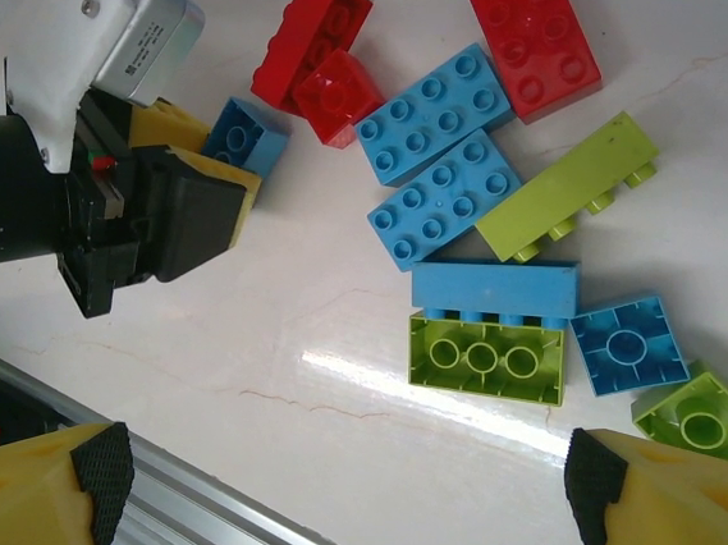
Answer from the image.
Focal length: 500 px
In reality, the loose lego seen at (447, 213) is 3.2 centimeters wide.
The object referred to as the loose lego seen at (447, 213) is roughly 6.3 centimeters long.
The camera sees the loose lego seen at (447, 213) at a depth of 21.4 centimeters.
